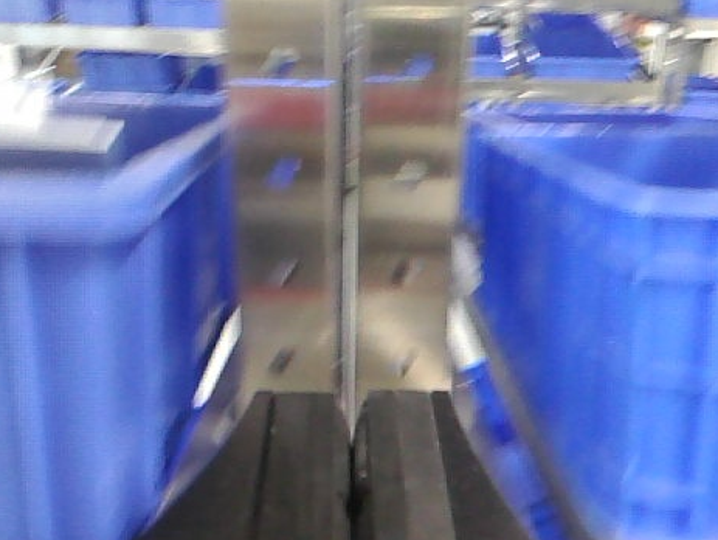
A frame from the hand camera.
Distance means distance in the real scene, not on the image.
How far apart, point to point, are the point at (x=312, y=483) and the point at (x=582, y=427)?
About 13.6 in.

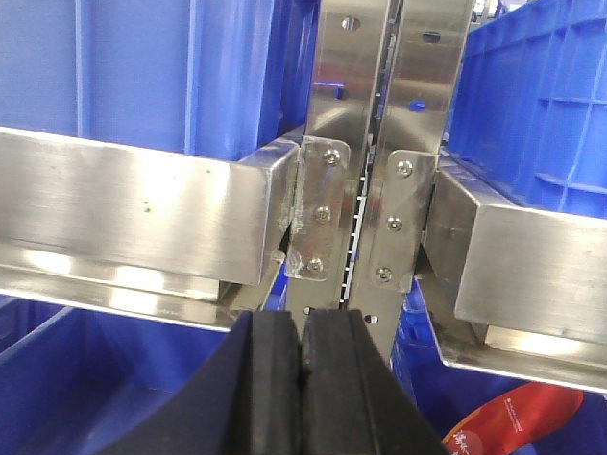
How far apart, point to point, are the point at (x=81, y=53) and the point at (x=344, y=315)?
About 10.1 in.

